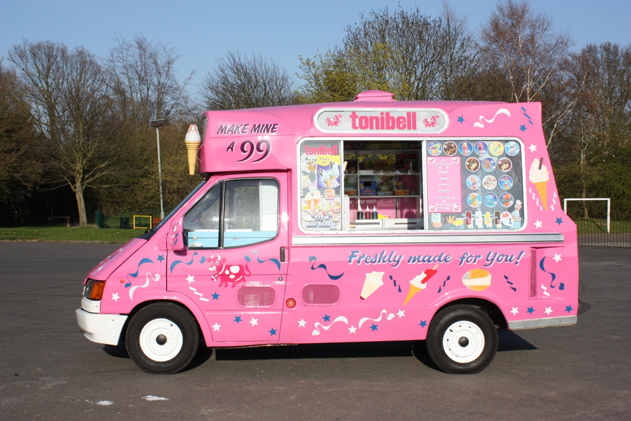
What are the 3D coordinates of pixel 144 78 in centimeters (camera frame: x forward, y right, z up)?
(4897, -1482, 1139)

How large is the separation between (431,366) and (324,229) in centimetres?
198

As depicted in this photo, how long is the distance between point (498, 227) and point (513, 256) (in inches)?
13.5

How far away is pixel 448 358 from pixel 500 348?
58.1 inches

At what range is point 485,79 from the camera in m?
27.3

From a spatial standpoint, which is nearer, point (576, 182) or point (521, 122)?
point (521, 122)

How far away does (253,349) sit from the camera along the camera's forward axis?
23.3 feet

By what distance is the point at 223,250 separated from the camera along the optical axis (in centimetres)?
588

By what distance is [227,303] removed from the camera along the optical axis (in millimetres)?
5844

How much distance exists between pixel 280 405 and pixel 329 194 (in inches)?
86.3

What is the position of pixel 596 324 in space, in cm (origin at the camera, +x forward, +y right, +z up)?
(834, 414, -169)

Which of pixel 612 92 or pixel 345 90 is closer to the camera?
pixel 345 90

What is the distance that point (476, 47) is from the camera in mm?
28078

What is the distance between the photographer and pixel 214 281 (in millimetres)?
5844

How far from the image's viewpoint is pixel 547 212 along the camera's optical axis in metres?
6.12

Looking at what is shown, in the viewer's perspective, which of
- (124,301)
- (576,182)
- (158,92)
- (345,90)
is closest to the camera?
(124,301)

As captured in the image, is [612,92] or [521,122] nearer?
[521,122]

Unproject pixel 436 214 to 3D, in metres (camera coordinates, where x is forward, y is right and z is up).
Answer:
(6.11, 1.31, -0.05)

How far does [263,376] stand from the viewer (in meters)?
5.92

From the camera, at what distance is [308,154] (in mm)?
6039

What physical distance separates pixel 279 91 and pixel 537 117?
26.3 metres

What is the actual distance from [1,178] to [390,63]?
23.1 meters

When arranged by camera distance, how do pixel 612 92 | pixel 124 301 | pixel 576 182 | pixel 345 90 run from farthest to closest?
1. pixel 612 92
2. pixel 576 182
3. pixel 345 90
4. pixel 124 301
